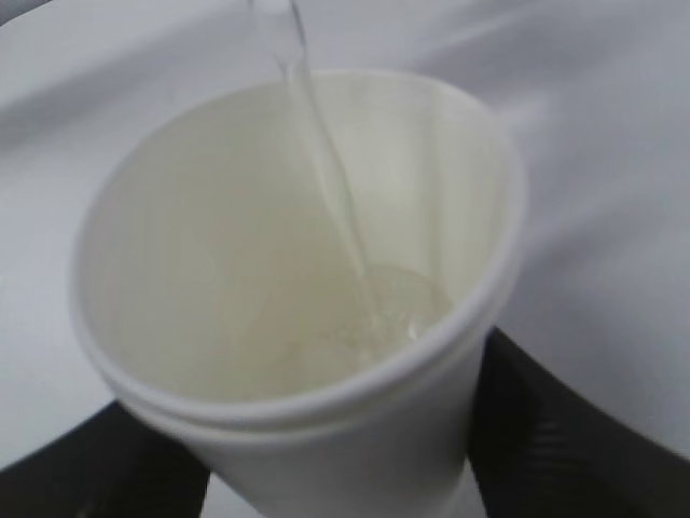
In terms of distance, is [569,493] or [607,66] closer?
[569,493]

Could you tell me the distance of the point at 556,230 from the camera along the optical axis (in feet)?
0.638

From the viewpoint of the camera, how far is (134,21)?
1.592 ft

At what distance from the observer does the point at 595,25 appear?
0.893 ft

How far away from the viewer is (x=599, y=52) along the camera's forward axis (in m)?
0.257

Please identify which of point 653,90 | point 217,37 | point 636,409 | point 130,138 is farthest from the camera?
point 217,37

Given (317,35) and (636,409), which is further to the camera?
(317,35)

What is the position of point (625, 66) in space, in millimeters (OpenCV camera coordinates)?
(127, -79, 244)

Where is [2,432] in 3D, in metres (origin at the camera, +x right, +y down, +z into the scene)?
(-0.133, 0.074, 0.205)

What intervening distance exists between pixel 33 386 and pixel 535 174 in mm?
221

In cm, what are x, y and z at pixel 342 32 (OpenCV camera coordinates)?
(-0.3, -13.6, 34.9)

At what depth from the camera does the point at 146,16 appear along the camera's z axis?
18.98 inches

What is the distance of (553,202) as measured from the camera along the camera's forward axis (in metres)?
0.204

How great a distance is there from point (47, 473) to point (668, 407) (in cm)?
14.8

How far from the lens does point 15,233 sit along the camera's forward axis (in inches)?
11.73

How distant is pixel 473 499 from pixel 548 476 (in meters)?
0.067

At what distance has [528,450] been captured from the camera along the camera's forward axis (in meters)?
0.089

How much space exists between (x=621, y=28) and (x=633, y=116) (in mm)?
70

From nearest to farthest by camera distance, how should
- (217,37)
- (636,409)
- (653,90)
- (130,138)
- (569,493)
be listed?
(569,493) < (636,409) < (653,90) < (130,138) < (217,37)

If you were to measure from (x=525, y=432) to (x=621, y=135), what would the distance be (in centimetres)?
16.8

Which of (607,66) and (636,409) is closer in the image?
(636,409)

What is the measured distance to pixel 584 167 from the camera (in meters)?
0.211

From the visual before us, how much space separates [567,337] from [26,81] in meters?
0.483
